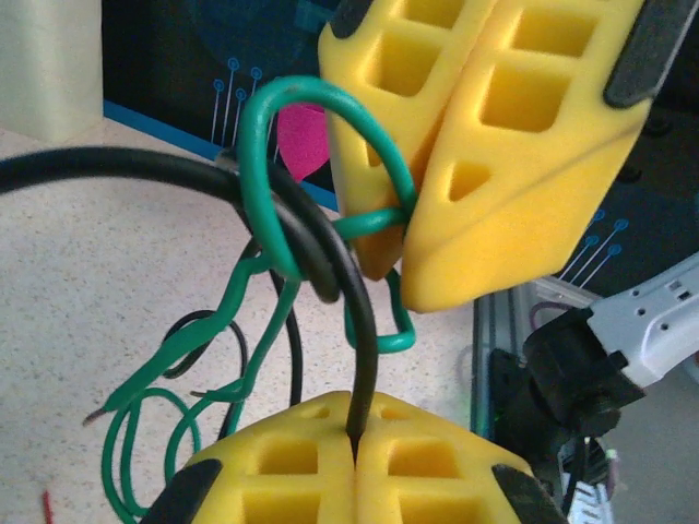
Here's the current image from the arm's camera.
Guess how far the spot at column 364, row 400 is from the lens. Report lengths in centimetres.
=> 6.9 cm
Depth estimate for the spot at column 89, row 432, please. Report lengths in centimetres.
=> 32.0 cm
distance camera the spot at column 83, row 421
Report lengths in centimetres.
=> 32.3 cm
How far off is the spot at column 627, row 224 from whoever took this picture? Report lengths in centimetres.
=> 60.7 cm
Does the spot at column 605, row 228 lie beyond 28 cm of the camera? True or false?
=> true
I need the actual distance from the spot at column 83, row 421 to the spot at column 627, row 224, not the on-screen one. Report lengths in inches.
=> 27.2 in
